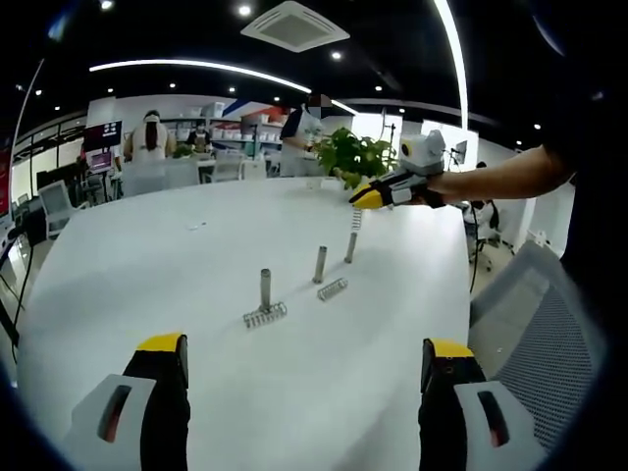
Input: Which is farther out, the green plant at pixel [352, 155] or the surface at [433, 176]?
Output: the green plant at pixel [352, 155]
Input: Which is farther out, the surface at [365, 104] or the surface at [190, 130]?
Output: the surface at [365, 104]
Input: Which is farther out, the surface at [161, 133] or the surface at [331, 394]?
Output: the surface at [161, 133]
